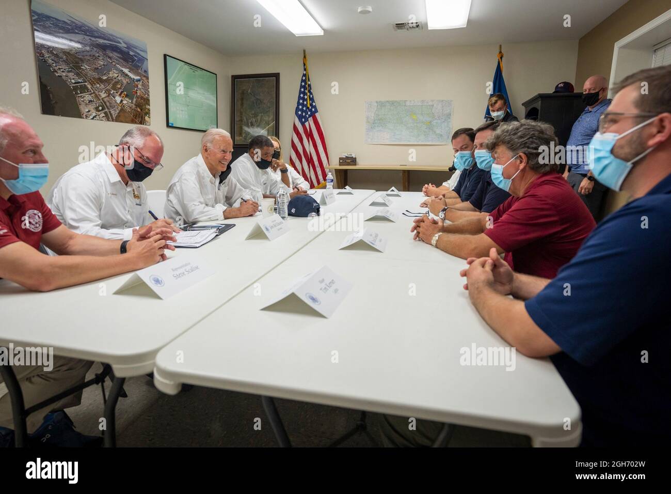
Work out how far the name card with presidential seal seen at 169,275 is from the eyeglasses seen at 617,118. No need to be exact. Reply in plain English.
The Euclidean distance from the name card with presidential seal seen at 169,275 to the eyeglasses seen at 617,118 measures 105 centimetres.
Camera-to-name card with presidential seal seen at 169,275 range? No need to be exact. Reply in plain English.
Measured from the camera, the name card with presidential seal seen at 169,275 is 113 centimetres away.
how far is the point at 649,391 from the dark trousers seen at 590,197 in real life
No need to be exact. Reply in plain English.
The direct distance between the dark trousers seen at 590,197 and the point at 649,391 works out to 294 centimetres.
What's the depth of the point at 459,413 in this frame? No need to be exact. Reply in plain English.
From the lens, the point at 459,413 is about 71 centimetres away.
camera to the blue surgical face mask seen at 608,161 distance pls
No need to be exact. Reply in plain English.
Looking through the camera, the blue surgical face mask seen at 608,161 is about 89 centimetres away.
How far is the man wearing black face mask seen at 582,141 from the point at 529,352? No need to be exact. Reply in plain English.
The man wearing black face mask seen at 582,141 and the point at 529,352 are 307 centimetres apart.
